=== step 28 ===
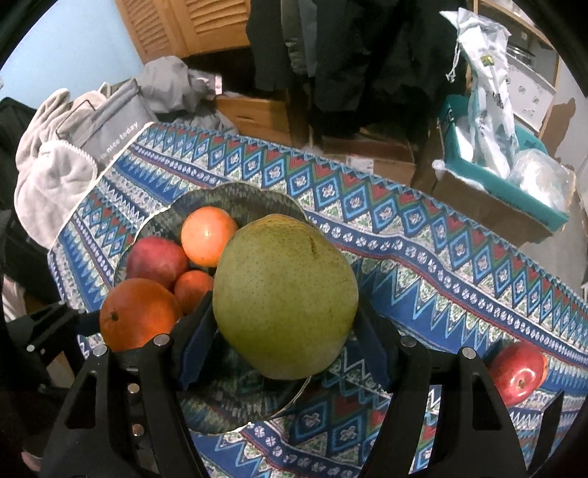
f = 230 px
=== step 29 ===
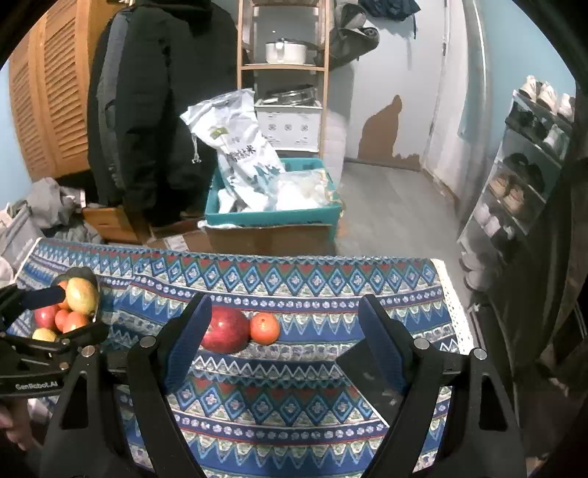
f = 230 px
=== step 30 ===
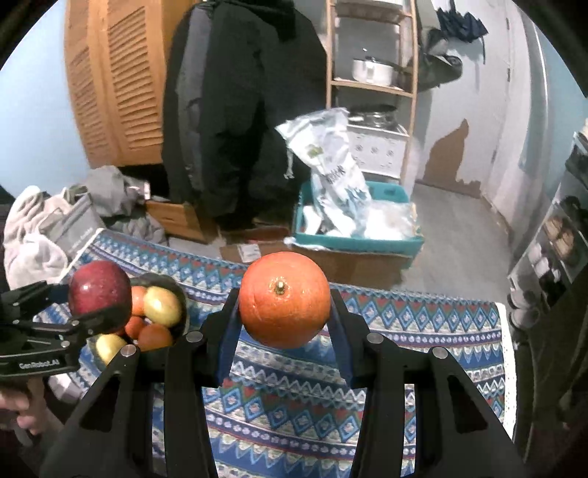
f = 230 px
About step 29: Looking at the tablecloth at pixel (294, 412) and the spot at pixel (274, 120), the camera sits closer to the tablecloth at pixel (294, 412).
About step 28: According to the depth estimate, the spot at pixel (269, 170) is 11.0 in from the camera.
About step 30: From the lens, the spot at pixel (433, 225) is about 43.7 in away.
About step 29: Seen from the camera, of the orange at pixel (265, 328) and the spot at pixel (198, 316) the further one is the orange at pixel (265, 328).
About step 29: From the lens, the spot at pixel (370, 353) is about 11.1 in away.
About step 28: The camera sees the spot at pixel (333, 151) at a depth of 24.4 in.
